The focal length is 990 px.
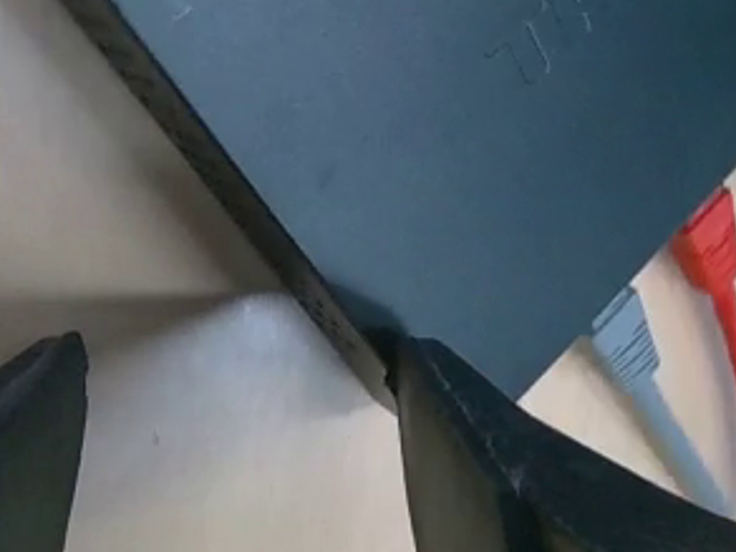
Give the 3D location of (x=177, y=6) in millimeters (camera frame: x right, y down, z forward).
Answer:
(-23, -33, 119)

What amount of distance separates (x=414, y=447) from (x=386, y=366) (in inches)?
0.68

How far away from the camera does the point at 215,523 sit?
0.567 feet

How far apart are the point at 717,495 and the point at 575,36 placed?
142mm

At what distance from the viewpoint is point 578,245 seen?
0.165 meters

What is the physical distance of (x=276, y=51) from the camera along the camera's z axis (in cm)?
12.7

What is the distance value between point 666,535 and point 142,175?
96 mm

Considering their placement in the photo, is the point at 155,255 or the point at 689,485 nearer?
the point at 155,255

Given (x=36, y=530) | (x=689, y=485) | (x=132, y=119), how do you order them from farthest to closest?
(x=689, y=485), (x=132, y=119), (x=36, y=530)

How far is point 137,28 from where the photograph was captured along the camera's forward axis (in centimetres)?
11.7

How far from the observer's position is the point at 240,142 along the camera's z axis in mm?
128

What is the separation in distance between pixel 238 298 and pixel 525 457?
76mm

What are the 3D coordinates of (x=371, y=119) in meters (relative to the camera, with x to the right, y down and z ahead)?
(0.000, -0.022, 0.138)

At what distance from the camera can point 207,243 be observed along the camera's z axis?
156 mm

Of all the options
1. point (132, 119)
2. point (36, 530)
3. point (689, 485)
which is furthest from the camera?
point (689, 485)

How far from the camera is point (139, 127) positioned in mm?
144

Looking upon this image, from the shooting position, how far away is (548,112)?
153mm

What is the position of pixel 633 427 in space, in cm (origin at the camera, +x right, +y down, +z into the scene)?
(5.9, 3.4, 22.8)

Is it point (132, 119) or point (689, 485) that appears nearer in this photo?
point (132, 119)

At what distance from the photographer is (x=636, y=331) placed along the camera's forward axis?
0.213 meters

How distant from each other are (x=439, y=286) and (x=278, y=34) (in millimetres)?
48

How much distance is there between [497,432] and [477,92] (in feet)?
0.196

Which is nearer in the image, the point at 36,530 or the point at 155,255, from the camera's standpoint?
the point at 36,530
